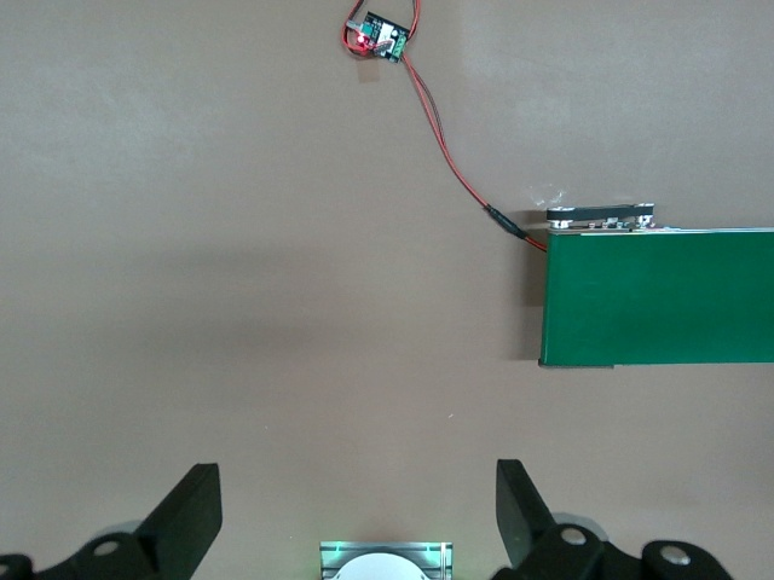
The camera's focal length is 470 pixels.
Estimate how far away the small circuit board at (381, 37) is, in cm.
49.4
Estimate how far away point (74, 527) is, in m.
0.692
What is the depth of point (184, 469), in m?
0.658
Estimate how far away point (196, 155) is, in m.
0.541
